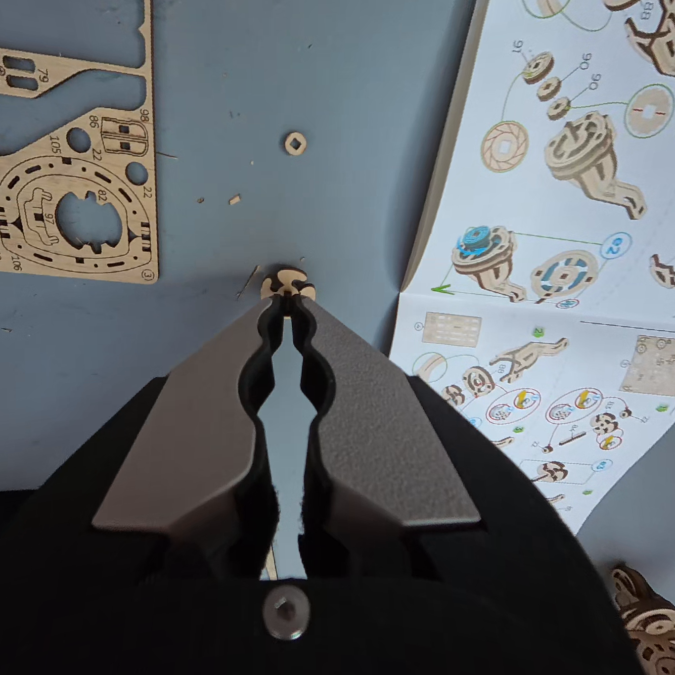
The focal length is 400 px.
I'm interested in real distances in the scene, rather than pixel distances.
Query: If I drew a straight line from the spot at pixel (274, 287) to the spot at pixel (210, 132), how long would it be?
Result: 0.060 metres
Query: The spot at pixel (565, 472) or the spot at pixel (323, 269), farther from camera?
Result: the spot at pixel (565, 472)
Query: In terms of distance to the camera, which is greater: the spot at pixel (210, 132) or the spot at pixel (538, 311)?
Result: the spot at pixel (538, 311)
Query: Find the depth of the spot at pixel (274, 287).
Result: 0.161 metres
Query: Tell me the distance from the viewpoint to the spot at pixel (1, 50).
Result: 0.109 metres
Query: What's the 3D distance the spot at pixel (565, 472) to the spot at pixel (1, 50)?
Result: 0.295 metres
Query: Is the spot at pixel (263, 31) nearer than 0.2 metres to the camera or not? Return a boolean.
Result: true
